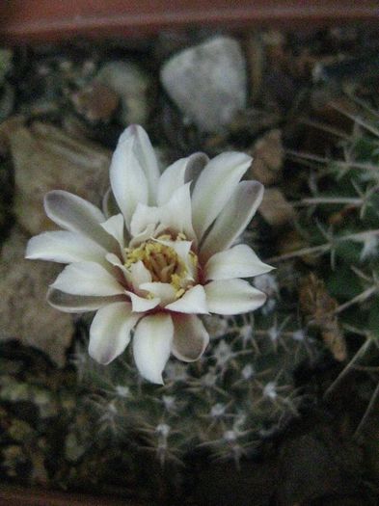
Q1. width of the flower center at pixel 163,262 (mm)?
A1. Somewhere near 11mm.

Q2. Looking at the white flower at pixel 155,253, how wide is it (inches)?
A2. Approximately 1.5in.

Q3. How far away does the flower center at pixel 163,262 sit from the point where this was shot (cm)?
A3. Its depth is about 14.8cm.

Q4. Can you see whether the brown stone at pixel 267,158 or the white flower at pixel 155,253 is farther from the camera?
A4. The brown stone is further.

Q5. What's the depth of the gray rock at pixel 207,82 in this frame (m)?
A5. About 0.215m.

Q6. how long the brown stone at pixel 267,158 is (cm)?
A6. I'd put the brown stone at pixel 267,158 at 1.1cm.

